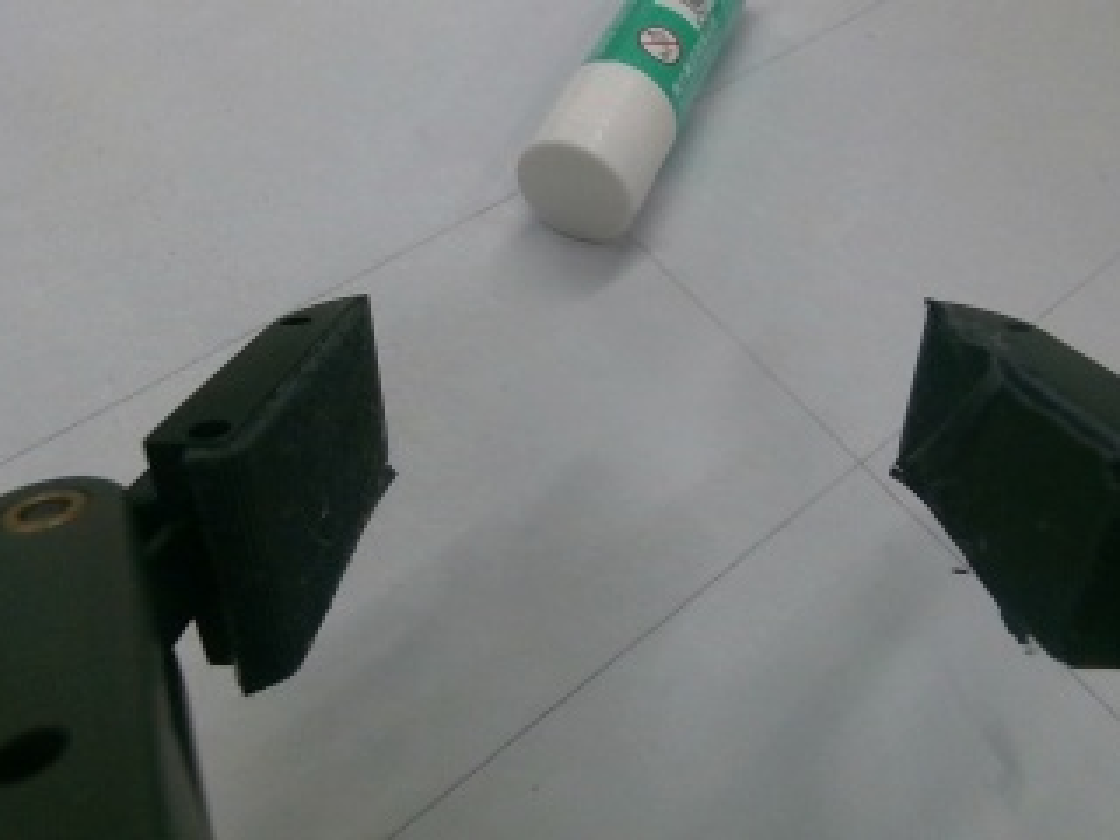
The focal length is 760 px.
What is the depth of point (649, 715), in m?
0.117
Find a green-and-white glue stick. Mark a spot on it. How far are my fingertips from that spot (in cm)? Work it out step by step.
Where the fingertips would meet: at (628, 387), depth ≈ 10.8 cm
Green-and-white glue stick: at (624, 117), depth ≈ 14.9 cm
Ahead = object depth - fingertip depth = 14.9 - 10.8 = 4.1 cm
Right of the fingertips ≈ 0.1 cm
Down from the fingertips ≈ -5.5 cm
Distance = √(ahead² + right² + down²) = √(4.1² + 0.1² + (-5.5)²) = 6.9 cm
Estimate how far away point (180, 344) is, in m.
0.149
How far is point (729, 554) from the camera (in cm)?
13.0
